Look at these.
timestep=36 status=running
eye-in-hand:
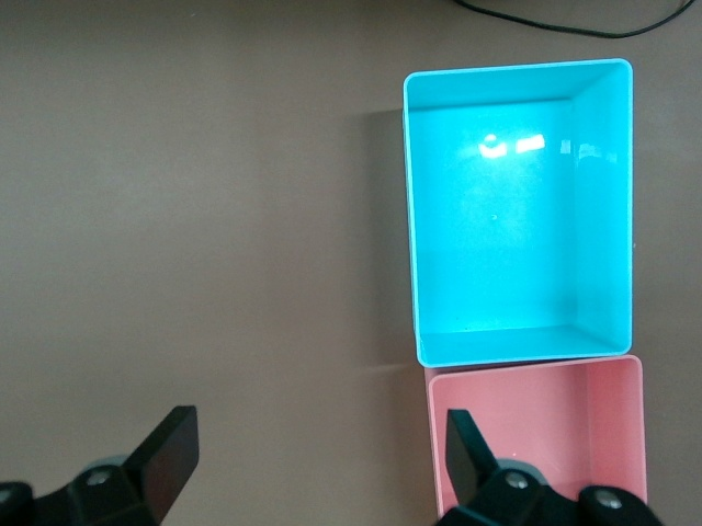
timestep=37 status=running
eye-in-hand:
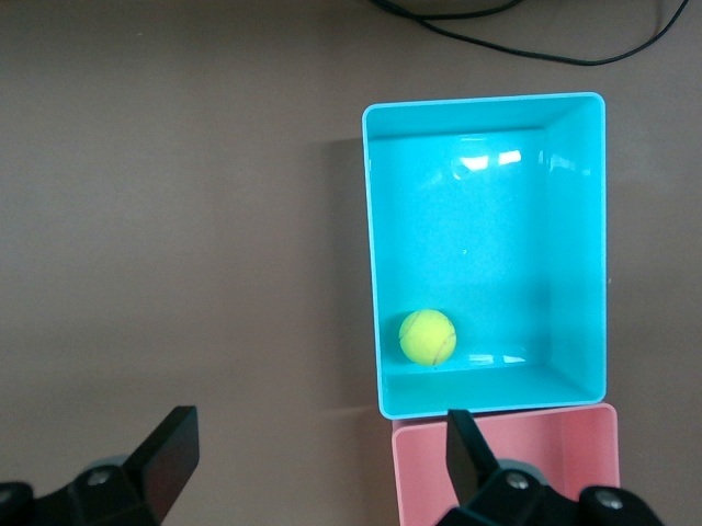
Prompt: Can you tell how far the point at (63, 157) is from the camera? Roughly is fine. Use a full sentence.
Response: The photo places the point at (63, 157) at a depth of 50 cm.

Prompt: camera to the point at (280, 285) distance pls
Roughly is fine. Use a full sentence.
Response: Along the camera's viewing axis, the point at (280, 285) is 52 cm out.

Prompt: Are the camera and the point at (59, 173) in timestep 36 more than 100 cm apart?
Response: no

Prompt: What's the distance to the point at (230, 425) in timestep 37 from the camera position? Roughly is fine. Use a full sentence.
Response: The distance between the camera and the point at (230, 425) in timestep 37 comes out to 54 cm.

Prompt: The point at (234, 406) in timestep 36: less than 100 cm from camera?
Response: yes

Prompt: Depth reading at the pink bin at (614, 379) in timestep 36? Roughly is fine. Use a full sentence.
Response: The pink bin at (614, 379) in timestep 36 has a depth from the camera of 52 cm.

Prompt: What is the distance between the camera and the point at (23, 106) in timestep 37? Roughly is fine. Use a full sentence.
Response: The estimated depth of the point at (23, 106) in timestep 37 from the camera is 50 cm.

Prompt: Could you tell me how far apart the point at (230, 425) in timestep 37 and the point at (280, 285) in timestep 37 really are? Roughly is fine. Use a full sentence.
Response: The 3D distance between the point at (230, 425) in timestep 37 and the point at (280, 285) in timestep 37 comes to 19 cm.

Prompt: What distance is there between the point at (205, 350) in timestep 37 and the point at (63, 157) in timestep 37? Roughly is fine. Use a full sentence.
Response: The distance from the point at (205, 350) in timestep 37 to the point at (63, 157) in timestep 37 is 29 cm.

